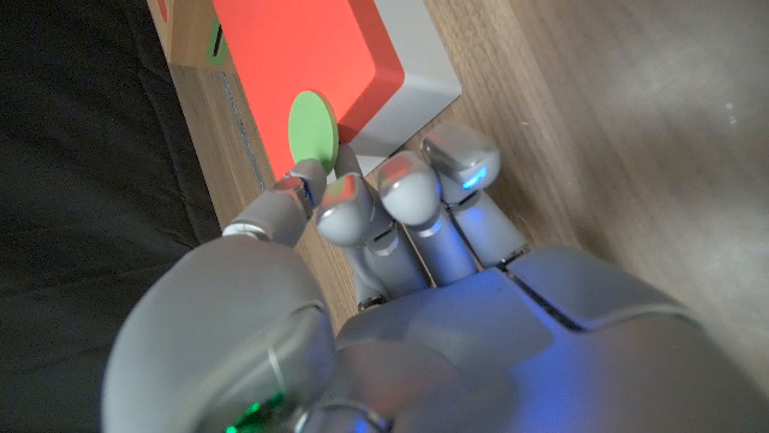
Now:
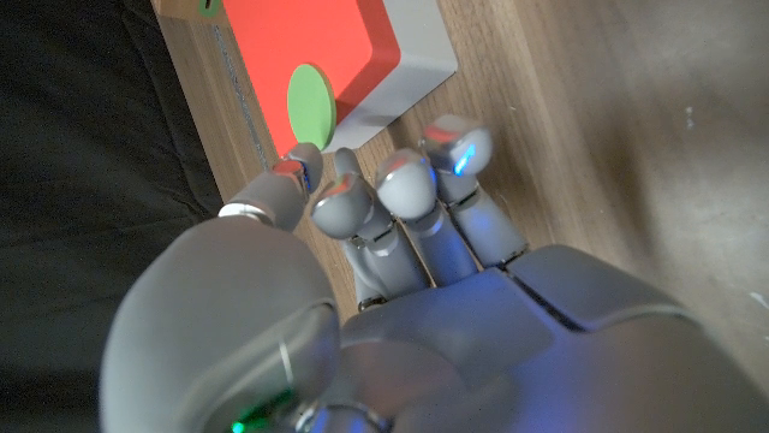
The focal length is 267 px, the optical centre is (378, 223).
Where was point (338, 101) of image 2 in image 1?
[340, 125]
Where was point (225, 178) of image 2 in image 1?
[228, 218]
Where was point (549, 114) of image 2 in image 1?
[566, 126]
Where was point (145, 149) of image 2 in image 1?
[151, 194]
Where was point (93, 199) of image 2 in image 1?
[94, 244]
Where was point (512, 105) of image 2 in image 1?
[523, 119]
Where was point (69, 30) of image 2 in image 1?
[87, 87]
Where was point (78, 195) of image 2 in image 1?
[80, 241]
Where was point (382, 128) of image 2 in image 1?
[386, 157]
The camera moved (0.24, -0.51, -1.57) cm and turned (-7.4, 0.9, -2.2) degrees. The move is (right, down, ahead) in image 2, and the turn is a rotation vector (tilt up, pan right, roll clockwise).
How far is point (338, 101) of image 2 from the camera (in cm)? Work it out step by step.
Match in image 1: (340, 125)
Lens distortion: small, but non-square pixels can throw off triangulation
Estimated depth ≈ 16.2 cm
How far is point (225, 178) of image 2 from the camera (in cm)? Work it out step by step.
Match in image 1: (228, 218)
Lens distortion: small
With the camera's turn undone = (228, 218) rotated by (7.4, -0.9, 2.2) degrees = (222, 177)
Shift in x = 222 - 225 = -3 px, too small to triangulate
Estimated depth ≈ 54.2 cm
